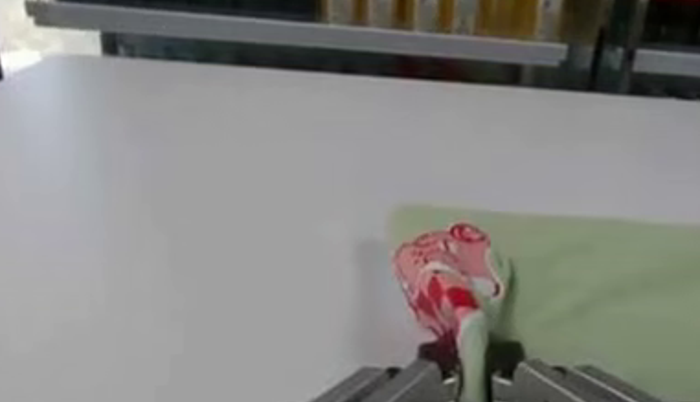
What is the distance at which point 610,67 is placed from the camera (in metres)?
0.943

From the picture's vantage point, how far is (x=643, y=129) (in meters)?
0.474

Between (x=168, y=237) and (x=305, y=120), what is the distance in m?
0.173

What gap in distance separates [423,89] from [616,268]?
0.921ft

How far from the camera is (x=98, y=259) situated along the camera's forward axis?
11.23 inches

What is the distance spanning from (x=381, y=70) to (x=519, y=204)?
3.149 ft

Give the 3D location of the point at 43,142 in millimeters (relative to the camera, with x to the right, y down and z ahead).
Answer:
(-180, -35, 387)

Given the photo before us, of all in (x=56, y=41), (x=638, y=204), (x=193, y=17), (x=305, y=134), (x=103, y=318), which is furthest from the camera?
(x=56, y=41)

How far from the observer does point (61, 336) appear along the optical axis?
0.241 metres

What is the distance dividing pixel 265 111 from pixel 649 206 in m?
0.278

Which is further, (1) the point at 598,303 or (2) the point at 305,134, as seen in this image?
(2) the point at 305,134

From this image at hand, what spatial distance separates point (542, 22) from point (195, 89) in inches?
29.17

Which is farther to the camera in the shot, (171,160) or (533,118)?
(533,118)

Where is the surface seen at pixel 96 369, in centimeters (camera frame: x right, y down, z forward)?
(-8.8, 6.0, 22.7)

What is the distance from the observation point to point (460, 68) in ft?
4.098

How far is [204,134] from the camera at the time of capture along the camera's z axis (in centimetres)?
41.5

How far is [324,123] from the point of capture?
0.445 m

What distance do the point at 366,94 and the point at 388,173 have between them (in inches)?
5.74

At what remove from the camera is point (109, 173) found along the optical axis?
359 millimetres

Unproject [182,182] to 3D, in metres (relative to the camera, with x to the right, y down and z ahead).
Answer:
(-0.092, -0.010, 0.355)

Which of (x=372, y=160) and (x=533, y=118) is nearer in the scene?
(x=372, y=160)

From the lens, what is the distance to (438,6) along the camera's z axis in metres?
1.029

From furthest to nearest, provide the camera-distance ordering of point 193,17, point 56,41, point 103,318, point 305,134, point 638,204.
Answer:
point 56,41
point 193,17
point 305,134
point 638,204
point 103,318
